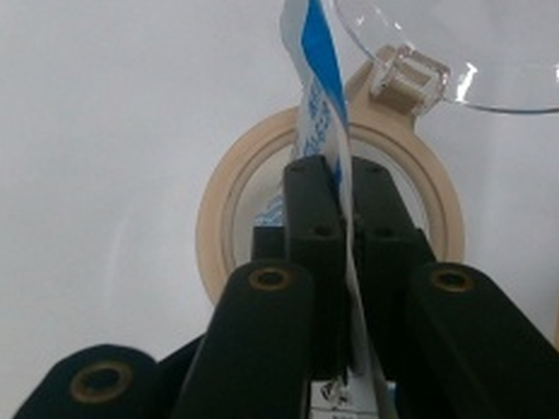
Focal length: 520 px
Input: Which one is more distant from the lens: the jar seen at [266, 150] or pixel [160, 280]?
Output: pixel [160, 280]
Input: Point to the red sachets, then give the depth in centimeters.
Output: Can't see any red sachets.
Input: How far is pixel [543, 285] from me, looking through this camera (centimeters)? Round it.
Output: 26
